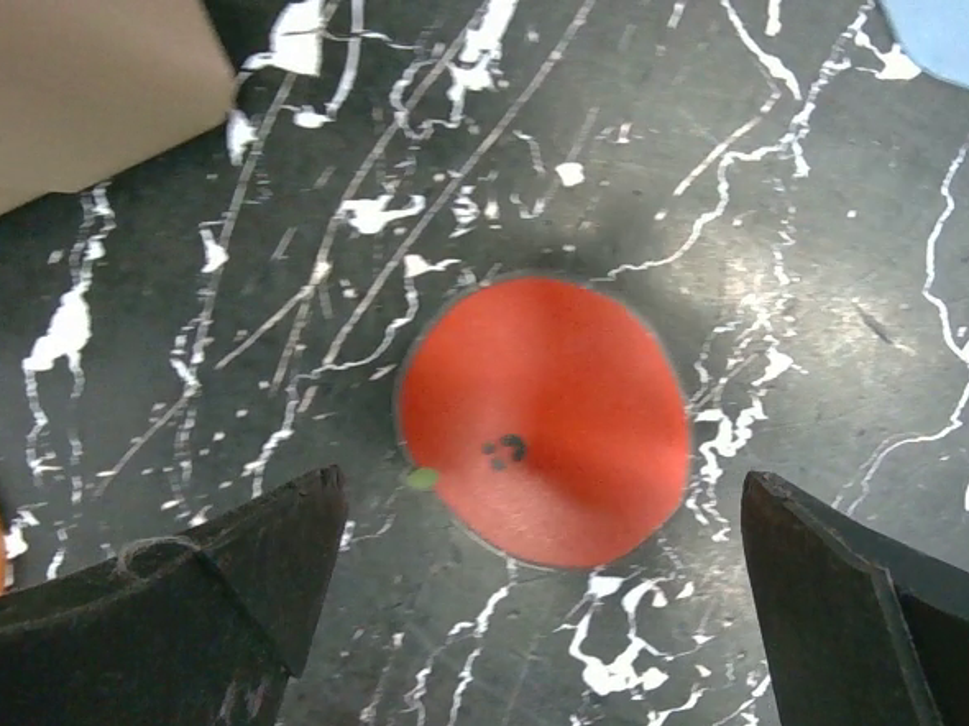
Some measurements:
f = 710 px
The true width of the red coaster at (541, 401) is 8cm.
